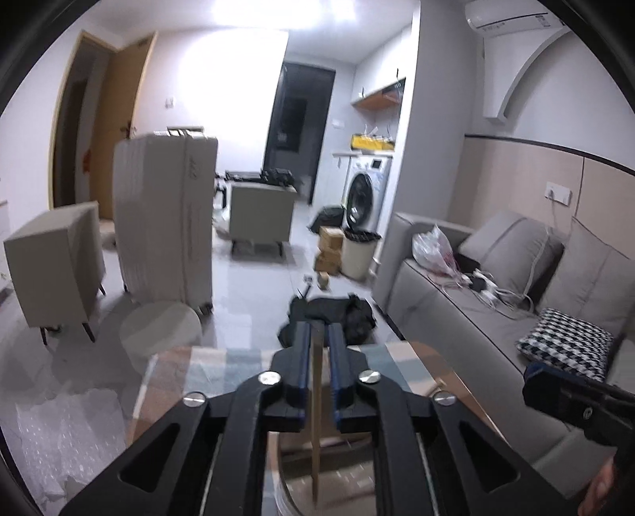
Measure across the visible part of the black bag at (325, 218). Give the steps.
True span ≈ 30.8 cm
Opposite edges: (313, 222), (344, 214)
Span in the image = √((344 − 313)² + (222 − 214)²) = 32 px
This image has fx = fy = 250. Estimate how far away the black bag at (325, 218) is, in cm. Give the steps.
Distance from the camera = focal length × true span ÷ span in the image = 250 × 30.8 ÷ 32 = 240.6 cm
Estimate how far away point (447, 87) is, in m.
1.21
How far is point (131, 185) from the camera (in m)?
0.61
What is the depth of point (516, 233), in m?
0.82
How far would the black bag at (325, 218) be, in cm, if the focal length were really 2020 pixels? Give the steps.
Distance from the camera = focal length × true span ÷ span in the image = 2020 × 30.8 ÷ 32 = 1944.2 cm
